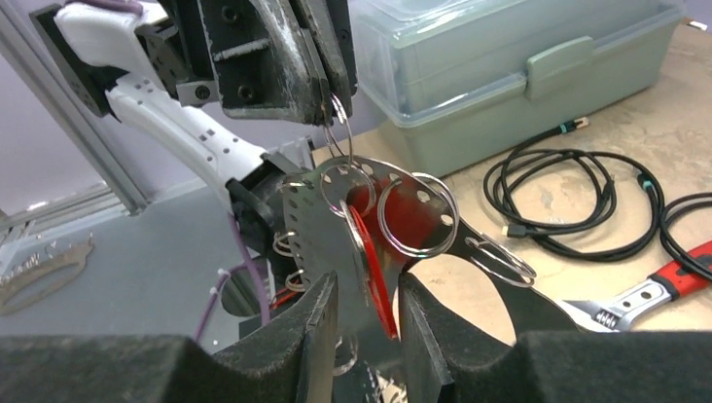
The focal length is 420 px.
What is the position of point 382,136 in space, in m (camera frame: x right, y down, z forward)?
(0.045, -0.107, 0.697)

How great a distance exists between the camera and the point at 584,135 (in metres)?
0.572

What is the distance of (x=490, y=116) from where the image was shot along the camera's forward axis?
1.739ft

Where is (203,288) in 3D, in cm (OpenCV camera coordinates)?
(-19.0, 10.9, 53.7)

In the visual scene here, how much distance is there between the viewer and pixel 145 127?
468 millimetres

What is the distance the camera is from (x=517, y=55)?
49.9cm

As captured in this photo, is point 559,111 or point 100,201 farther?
point 100,201

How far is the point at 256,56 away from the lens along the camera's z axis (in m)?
0.169

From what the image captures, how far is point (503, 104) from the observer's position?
0.523 meters

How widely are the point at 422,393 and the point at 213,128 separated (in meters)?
0.424

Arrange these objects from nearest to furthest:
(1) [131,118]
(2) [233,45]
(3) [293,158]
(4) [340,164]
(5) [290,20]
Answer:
(5) [290,20]
(4) [340,164]
(2) [233,45]
(1) [131,118]
(3) [293,158]

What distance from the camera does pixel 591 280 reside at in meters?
0.408

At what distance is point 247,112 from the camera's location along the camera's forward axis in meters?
0.175

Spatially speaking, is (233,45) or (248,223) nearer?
(233,45)

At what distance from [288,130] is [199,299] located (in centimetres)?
34.2

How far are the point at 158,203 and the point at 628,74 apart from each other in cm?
74.6

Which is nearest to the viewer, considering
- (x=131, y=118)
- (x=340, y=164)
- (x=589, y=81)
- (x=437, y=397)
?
(x=437, y=397)

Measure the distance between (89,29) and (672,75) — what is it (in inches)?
30.22

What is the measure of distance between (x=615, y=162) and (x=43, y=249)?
85.2 centimetres

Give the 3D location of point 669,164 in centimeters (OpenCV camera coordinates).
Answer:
(38.1, -4.5, 49.2)

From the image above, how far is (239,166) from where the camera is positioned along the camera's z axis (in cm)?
42.9

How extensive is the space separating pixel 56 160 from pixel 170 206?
1.021 ft

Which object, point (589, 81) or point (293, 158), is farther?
point (293, 158)
